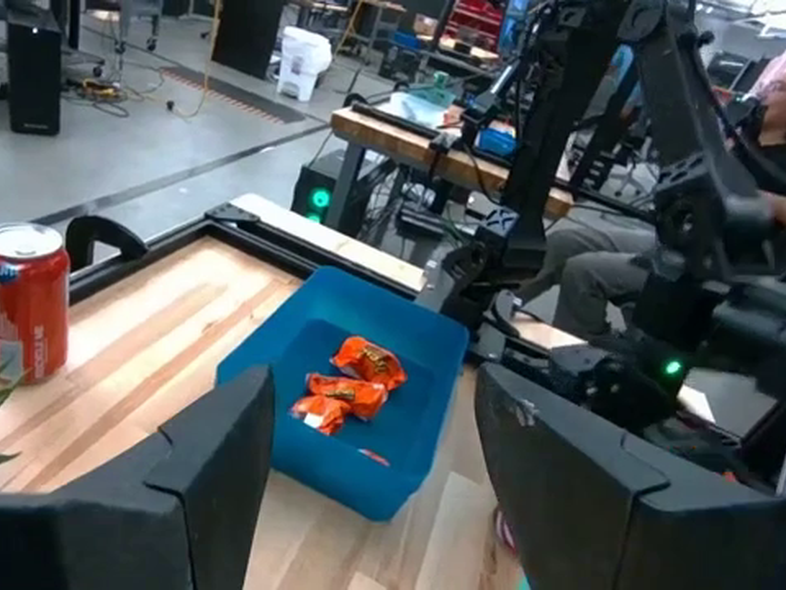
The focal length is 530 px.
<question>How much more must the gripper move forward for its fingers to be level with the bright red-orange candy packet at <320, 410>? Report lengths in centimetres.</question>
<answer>Around 31.2 cm forward.</answer>
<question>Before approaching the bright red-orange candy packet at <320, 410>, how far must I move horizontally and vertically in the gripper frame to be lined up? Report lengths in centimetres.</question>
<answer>Move the gripper 2.2 cm left and 19.8 cm down.</answer>
